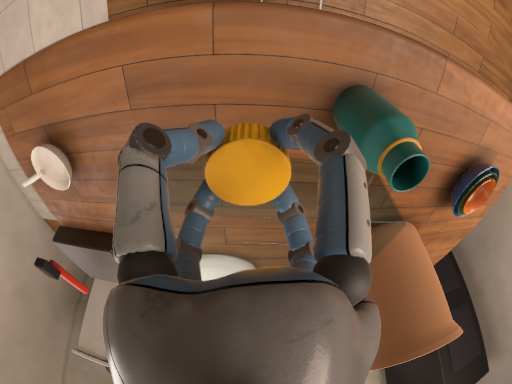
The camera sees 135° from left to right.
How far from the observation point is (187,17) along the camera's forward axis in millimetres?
163

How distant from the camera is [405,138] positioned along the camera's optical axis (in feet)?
0.476

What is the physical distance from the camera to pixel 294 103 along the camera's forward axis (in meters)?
0.238

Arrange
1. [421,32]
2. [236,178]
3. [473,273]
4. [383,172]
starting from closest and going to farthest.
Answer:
[236,178]
[383,172]
[421,32]
[473,273]

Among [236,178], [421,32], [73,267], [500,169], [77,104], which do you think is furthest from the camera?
[73,267]

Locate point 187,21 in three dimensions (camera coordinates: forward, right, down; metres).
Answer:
(0.166, -0.070, -0.173)

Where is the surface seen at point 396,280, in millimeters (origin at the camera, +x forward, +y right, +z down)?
(307, 248, 156)

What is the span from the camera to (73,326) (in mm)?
1910

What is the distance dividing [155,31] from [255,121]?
16.0 cm

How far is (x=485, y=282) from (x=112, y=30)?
11.140 ft

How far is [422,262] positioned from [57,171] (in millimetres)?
708

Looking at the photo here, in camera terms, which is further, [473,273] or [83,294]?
[83,294]

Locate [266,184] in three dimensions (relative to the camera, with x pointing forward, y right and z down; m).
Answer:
(0.122, 0.006, -0.004)

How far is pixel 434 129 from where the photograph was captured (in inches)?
9.87

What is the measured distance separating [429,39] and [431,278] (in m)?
1.235

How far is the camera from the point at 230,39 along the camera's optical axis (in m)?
0.184

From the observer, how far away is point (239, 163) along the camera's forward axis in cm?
11.1

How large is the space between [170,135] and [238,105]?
18.6cm

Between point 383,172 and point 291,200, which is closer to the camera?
point 291,200

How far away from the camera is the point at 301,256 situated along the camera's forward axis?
11.1 centimetres

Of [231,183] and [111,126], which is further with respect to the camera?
[111,126]

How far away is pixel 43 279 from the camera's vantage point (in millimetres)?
1609
